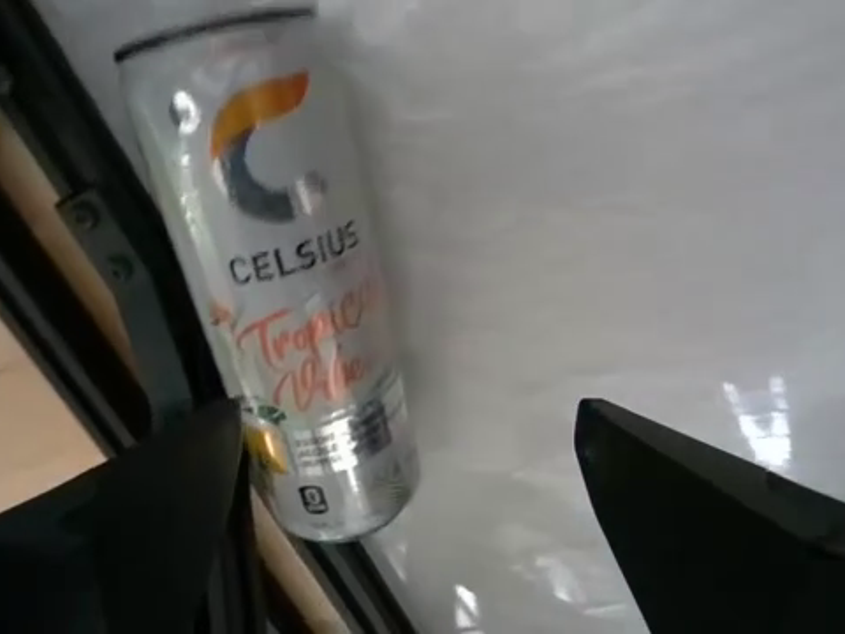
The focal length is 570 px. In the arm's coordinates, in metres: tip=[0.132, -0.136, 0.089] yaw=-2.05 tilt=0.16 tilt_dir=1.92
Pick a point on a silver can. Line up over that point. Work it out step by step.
Silver can: pixel (294, 302)
Where the gripper would land: (412, 261)
Gap right in the picture ~ -0.029 m
Gap up in the picture ~ 0.008 m, ignoring height (the point only appears below the landing spot because of the viewpoint)
Picture right, in the arm's axes = (cos(yaw), sin(yaw)) = (cos(-2.05), sin(-2.05)) = (-0.461, -0.887)
Picture up, in the arm's axes = (-sin(yaw), cos(yaw)) = (0.887, -0.461)
Move = gap right * picture right + gap up * picture up = -0.029 * (-0.461, -0.887) + 0.008 * (0.887, -0.461) = (0.020, 0.022) m
Goal = tip + move = (0.132, -0.136) + (0.020, 0.022) = (0.152, -0.114) m
Length of the move = sqrt(0.020**2 + 0.022**2) = 0.030 m
Lined up before moving (within 0.02 m)? 0.030 >= 0.02, so no
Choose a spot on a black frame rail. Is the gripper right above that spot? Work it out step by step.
Black frame rail: pixel (124, 300)
Where the gripper would land: (412, 261)
Gap right in the picture ~ -0.090 m
Gap up in the picture ~ -0.007 m
Picture right, in the arm's axes = (cos(yaw), sin(yaw)) = (cos(-2.05), sin(-2.05)) = (-0.461, -0.887)
Picture up, in the arm's axes = (-sin(yaw), cos(yaw)) = (0.887, -0.461)
Move = gap right * picture right + gap up * picture up = -0.090 * (-0.461, -0.887) + (-0.007) * (0.887, -0.461) = (0.035, 0.083) m
Goal = tip + move = (0.132, -0.136) + (0.035, 0.083) = (0.167, -0.053) m
Length of the move = sqrt(0.035**2 + 0.083**2) = 0.090 m
Lined up (within 0.02 m)? 0.090 >= 0.02, so no
